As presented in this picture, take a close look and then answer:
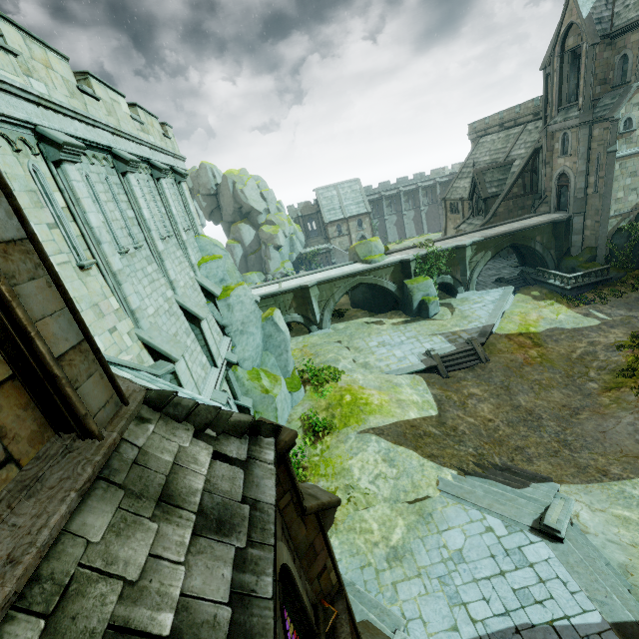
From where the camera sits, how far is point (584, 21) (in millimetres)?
24328

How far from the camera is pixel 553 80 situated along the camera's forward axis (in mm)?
28203

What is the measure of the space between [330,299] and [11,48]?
23922mm

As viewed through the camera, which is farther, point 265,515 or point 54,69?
point 54,69

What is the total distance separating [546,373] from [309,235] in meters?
50.6

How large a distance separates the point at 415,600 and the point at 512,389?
42.6 feet

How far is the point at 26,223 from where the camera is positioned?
2576 mm

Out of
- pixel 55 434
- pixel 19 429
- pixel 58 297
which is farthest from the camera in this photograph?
pixel 58 297

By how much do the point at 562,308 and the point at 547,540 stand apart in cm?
2167

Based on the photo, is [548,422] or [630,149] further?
[630,149]

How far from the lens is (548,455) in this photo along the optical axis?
48.2ft

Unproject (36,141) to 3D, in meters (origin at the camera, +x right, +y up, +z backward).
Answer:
(-6.23, 3.92, -7.04)

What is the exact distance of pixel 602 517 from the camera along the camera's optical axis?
11570 millimetres

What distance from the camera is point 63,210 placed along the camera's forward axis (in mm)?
7461

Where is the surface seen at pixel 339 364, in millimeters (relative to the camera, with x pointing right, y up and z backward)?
(1488, -3304, -23234)

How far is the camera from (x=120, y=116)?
1137 cm

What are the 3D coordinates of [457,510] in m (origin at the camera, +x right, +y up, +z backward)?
(5.30, -7.33, -12.24)

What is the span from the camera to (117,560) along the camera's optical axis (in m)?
2.19

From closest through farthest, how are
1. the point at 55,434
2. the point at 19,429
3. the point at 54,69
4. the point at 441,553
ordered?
the point at 19,429 < the point at 55,434 < the point at 54,69 < the point at 441,553

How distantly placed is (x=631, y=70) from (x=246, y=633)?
38.4 metres

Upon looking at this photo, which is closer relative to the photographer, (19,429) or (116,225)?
(19,429)

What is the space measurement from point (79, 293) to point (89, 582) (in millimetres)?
6972

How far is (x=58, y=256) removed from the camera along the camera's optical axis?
693 cm
